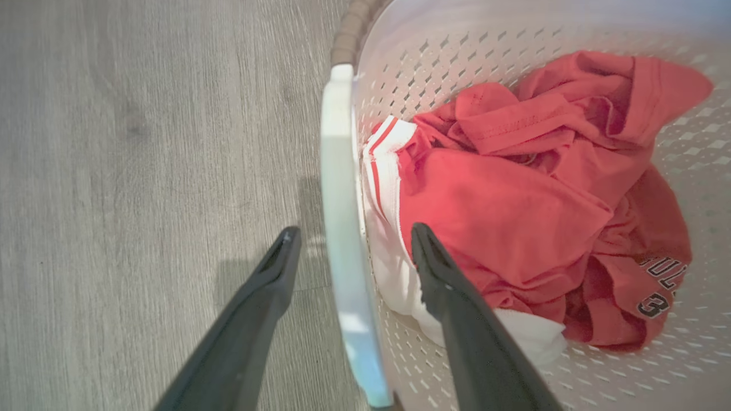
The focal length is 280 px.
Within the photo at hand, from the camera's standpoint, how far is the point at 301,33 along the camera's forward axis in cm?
27.5

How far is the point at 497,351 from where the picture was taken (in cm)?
5.6

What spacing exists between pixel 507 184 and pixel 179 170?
0.890 feet

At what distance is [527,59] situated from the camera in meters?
0.189

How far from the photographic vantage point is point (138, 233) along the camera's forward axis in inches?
9.25

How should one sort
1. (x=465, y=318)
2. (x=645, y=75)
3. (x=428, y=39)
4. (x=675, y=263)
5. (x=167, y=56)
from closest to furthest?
(x=465, y=318) → (x=428, y=39) → (x=645, y=75) → (x=675, y=263) → (x=167, y=56)

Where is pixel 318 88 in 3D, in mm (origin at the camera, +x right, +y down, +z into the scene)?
(-44, -104, 268)

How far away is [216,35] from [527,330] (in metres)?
0.365

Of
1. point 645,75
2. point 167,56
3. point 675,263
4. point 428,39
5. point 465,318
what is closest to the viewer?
point 465,318

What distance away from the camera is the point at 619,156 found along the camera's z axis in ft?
0.649

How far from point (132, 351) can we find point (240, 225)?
0.134 metres

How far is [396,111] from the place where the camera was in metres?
0.194

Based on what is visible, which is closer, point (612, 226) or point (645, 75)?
point (645, 75)

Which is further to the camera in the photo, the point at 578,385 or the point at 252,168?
the point at 252,168

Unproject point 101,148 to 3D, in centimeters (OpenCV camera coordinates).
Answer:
(-23.9, -4.4, 24.6)

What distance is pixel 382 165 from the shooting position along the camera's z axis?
188mm

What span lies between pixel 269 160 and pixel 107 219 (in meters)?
0.148

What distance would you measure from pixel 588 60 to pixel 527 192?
0.333 feet

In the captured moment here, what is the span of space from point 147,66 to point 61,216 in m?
0.156

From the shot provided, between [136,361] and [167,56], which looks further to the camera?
[167,56]

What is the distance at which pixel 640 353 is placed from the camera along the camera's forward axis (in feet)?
0.553

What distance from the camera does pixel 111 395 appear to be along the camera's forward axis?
0.215 m

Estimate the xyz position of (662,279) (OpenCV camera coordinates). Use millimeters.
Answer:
(232, 64, 206)
